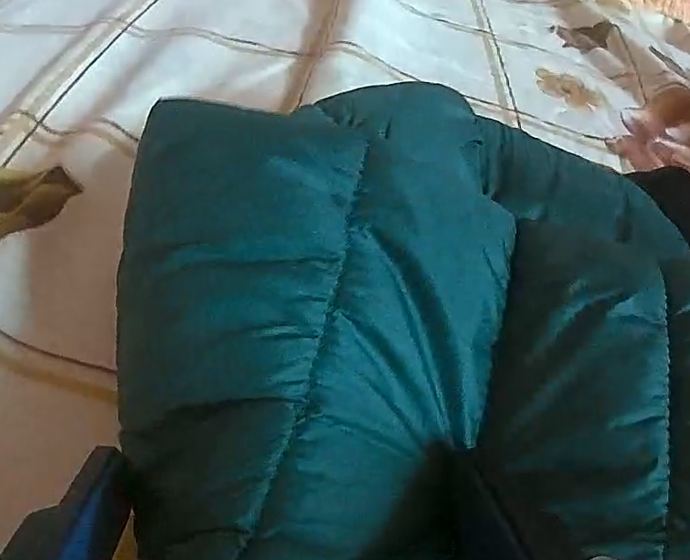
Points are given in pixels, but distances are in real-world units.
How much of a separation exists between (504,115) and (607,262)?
0.163 metres

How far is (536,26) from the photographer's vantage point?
36.2cm

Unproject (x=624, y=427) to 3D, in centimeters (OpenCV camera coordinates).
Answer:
(5.8, 2.9, 10.3)

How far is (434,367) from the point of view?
0.348ft

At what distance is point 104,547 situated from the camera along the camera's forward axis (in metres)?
0.085

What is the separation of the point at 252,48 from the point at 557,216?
0.177 m

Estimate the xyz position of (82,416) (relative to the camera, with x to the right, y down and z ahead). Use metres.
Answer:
(-0.069, 0.035, 0.134)

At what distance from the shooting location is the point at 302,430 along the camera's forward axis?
0.299 ft

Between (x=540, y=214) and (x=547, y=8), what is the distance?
31.6cm

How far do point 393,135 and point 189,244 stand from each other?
74 mm

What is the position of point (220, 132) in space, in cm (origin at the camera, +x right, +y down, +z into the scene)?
(-2.7, -3.3, 11.9)

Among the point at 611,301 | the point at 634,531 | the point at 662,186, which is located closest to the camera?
the point at 634,531

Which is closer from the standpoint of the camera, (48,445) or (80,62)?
(48,445)

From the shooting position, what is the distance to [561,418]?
105 millimetres

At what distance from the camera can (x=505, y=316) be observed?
0.118 m

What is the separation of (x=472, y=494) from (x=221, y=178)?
7.7 cm

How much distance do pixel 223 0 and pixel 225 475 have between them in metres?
0.297

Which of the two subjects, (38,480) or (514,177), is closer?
(38,480)

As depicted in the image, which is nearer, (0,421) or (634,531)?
(634,531)

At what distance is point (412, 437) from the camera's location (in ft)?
0.326

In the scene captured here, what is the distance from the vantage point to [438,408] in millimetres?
104

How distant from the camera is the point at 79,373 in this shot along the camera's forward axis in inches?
5.57

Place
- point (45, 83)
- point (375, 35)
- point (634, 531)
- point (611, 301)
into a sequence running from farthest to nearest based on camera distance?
1. point (375, 35)
2. point (45, 83)
3. point (611, 301)
4. point (634, 531)
